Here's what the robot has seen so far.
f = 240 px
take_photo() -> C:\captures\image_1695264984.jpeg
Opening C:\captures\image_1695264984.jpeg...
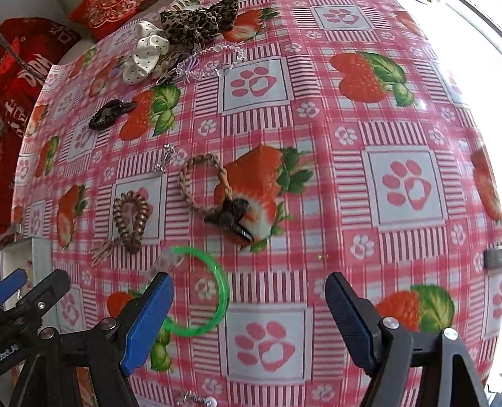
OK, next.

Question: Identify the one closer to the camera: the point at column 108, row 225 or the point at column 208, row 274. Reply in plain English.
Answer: the point at column 208, row 274

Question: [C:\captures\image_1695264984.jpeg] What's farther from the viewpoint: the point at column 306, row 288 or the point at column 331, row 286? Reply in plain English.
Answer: The point at column 306, row 288 is farther.

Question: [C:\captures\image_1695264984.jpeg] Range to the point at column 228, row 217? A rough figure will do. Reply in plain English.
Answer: Roughly 178 mm.

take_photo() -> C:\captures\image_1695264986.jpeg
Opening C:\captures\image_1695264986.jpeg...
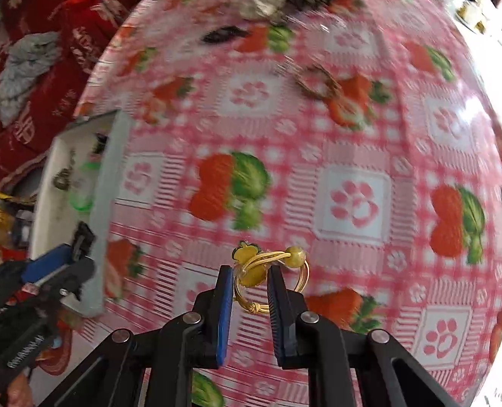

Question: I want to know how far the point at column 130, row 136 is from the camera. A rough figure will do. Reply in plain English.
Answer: Around 305 mm.

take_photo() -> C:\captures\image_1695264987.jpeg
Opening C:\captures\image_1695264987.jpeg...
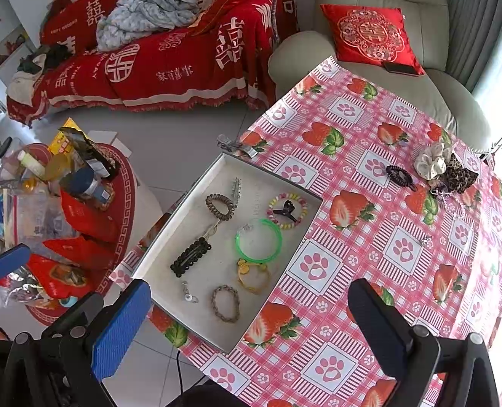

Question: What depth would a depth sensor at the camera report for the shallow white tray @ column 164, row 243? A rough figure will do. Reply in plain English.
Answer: Around 400 mm.

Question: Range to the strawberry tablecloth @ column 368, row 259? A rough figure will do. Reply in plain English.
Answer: 360 mm from the camera.

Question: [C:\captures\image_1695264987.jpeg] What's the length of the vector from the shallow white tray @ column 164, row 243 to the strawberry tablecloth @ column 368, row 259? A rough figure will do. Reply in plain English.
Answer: Somewhere around 365 mm.

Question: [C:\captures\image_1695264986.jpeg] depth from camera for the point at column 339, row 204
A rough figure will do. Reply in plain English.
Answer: Around 210 mm.

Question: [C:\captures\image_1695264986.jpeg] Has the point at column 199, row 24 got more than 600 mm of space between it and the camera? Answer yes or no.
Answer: no

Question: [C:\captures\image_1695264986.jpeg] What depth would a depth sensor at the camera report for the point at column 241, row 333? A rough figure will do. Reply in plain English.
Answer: Estimated at 204 mm.

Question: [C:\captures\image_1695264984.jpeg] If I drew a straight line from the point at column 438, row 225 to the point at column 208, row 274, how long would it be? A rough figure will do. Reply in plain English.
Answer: Around 201 mm, point to point.

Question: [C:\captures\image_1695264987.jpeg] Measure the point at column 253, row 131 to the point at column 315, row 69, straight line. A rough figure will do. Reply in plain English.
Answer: roughly 281 mm

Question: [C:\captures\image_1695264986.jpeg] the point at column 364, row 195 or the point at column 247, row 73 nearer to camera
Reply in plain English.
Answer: The point at column 364, row 195 is closest.

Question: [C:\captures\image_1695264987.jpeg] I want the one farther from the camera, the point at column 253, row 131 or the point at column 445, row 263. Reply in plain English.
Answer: The point at column 253, row 131 is farther.

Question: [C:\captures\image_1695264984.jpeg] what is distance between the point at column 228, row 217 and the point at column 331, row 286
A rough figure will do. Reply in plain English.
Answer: About 97 mm apart.

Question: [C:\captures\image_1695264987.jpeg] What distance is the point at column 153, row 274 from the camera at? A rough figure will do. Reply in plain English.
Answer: Close to 382 mm.

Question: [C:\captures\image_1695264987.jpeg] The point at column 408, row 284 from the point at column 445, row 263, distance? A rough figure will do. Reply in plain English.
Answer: It's about 107 mm.

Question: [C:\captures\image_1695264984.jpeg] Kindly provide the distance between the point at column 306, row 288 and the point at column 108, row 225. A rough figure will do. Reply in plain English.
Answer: Approximately 211 mm.

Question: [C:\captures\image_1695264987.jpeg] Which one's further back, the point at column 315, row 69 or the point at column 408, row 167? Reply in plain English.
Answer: That's the point at column 315, row 69.

